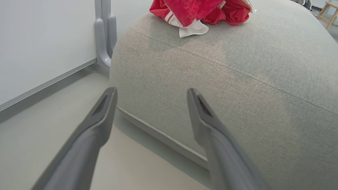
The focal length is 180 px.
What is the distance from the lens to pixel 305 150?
1.024 ft

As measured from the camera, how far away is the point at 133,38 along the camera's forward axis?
0.375 meters

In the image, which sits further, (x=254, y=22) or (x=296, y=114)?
(x=254, y=22)

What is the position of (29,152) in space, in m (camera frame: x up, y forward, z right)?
(-0.160, 0.430, -0.377)

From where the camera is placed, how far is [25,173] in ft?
1.291

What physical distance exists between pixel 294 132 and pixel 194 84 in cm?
17.8

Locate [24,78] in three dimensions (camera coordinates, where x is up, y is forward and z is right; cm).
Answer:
(4.8, 45.5, -42.4)

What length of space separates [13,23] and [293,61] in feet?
2.028

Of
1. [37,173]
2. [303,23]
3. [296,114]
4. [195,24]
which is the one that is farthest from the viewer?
[303,23]

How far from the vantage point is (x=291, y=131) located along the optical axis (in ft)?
1.014

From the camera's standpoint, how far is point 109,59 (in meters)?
0.691

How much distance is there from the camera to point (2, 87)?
40.9 cm

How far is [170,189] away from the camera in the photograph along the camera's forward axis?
0.467 m

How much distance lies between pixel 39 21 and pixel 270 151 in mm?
618

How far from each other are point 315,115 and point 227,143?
305mm

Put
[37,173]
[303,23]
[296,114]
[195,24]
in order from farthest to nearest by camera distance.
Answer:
[303,23]
[37,173]
[195,24]
[296,114]

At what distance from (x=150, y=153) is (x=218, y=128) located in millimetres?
473

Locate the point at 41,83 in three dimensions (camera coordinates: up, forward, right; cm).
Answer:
(3.6, 51.5, -41.5)

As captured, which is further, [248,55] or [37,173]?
[37,173]

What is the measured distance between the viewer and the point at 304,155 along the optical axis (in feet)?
1.036

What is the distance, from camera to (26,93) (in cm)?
48.0

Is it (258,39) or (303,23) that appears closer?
(258,39)

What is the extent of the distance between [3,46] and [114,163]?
16.48 inches
